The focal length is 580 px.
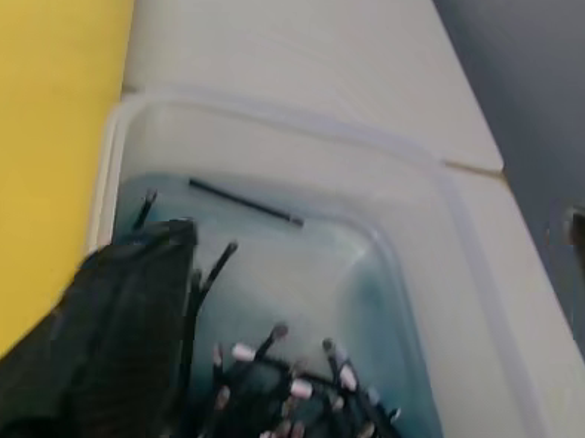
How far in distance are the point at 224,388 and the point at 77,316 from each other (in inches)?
5.65

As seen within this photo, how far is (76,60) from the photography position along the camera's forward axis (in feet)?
0.874

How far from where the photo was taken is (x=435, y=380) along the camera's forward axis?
0.249 m

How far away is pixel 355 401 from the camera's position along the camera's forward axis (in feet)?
0.753

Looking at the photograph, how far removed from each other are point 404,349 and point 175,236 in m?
0.180

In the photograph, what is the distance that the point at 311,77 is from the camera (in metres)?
0.368

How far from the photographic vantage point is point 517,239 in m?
0.367

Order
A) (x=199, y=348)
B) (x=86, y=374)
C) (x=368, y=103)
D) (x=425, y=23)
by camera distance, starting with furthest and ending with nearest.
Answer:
(x=425, y=23)
(x=368, y=103)
(x=199, y=348)
(x=86, y=374)

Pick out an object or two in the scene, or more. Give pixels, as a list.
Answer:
- clear tray (290,135)

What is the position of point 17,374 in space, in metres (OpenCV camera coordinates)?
(-0.029, 0.016, 0.065)

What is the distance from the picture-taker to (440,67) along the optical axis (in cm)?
45.8

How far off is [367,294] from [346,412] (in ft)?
0.187

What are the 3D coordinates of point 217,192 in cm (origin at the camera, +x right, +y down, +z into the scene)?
(-3.2, -1.2, 25.8)

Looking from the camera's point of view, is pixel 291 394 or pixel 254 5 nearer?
pixel 291 394

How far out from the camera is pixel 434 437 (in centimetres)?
23.6

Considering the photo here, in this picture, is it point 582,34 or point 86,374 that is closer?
point 86,374

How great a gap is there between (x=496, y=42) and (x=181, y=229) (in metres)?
0.486

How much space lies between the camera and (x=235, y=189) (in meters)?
0.265
